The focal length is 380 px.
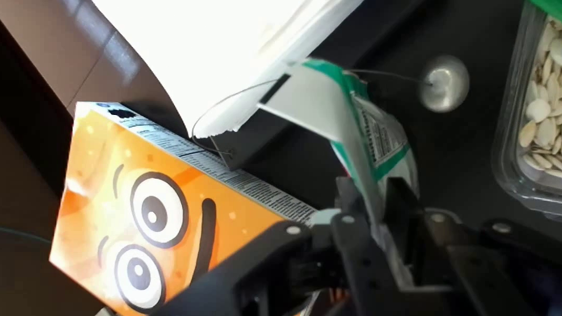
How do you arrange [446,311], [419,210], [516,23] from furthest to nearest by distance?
1. [516,23]
2. [419,210]
3. [446,311]

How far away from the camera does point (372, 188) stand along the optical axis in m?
0.150

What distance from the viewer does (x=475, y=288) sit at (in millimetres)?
85

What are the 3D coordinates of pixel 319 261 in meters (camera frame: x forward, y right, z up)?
(0.120, 0.012, -0.033)

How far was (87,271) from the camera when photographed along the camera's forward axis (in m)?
0.430

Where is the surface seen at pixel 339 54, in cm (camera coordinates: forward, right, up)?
(28.4, 4.3, 7.7)

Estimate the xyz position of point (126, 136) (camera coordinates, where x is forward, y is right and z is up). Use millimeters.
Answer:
(370, -144, 20)

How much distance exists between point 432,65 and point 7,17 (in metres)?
0.502

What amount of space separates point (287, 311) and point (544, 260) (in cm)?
7.5

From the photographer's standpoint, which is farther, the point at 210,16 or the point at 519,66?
the point at 210,16

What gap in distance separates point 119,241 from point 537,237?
379 mm

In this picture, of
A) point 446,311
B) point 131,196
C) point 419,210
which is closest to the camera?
point 446,311

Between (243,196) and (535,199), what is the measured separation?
209 mm

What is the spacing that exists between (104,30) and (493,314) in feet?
1.474

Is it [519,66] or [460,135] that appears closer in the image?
[519,66]

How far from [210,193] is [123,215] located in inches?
4.35

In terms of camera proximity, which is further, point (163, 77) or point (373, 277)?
point (163, 77)

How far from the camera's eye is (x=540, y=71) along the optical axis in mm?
218

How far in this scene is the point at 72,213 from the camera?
42.6 centimetres

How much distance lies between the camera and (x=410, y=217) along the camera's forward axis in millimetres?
136

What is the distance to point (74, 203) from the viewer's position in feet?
1.383

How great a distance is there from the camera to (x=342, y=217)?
12.8 centimetres

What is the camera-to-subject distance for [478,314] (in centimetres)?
7.9
